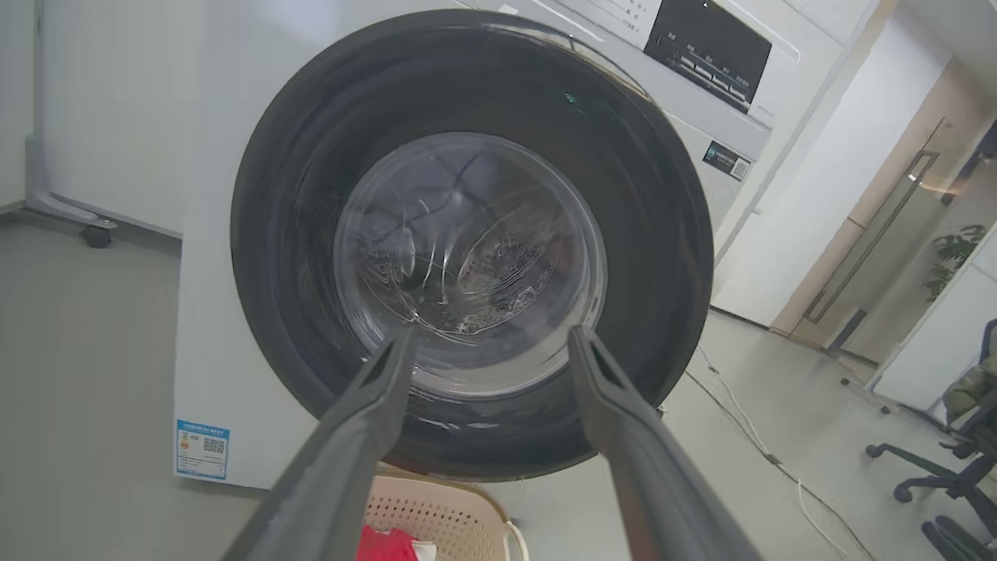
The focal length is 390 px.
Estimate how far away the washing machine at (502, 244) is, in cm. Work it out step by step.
Actual size ≈ 53.0 cm
Opposite edges: (183, 244), (713, 244)
Size in pixels = 713 - 183 = 530 px
Depth = focal length × actual size / size in pixels = 390 × 53.0 / 530 = 39.0 cm
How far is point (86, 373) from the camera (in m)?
0.618
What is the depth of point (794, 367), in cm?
261.5
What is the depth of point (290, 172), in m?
0.363
